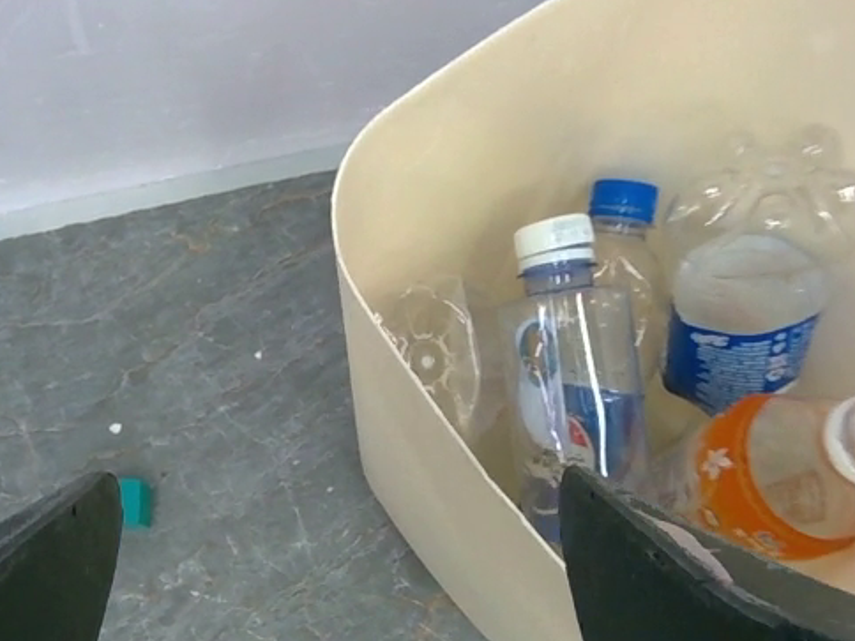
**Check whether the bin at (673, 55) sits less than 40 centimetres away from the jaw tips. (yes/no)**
yes

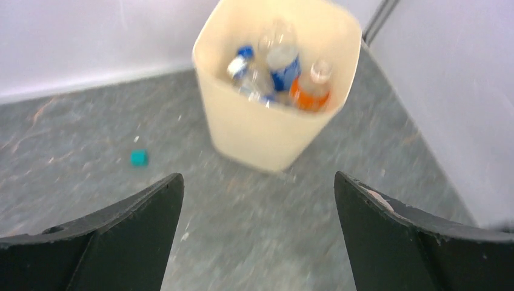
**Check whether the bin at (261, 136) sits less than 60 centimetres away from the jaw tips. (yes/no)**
yes

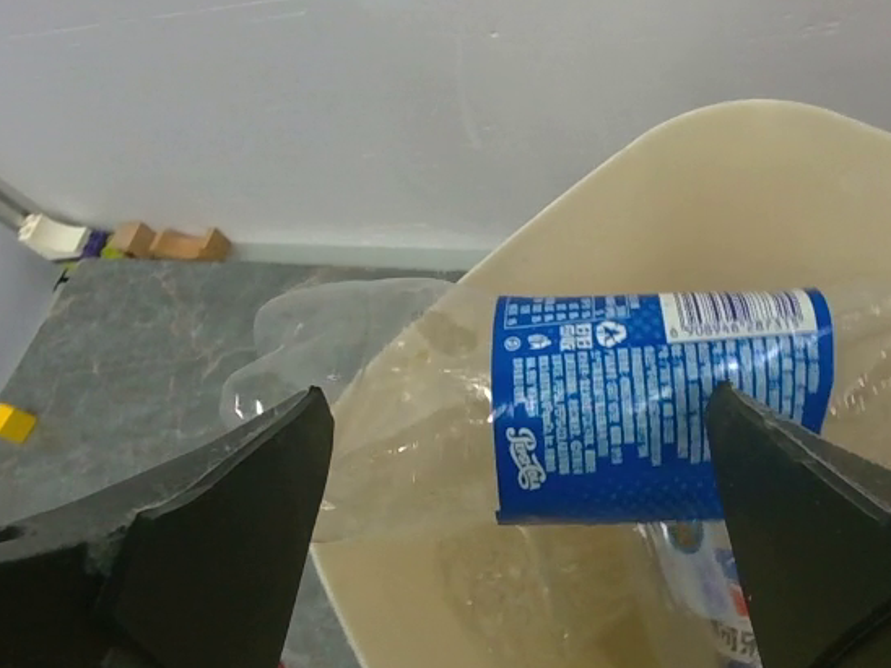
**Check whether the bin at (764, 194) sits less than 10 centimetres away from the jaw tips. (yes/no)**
no

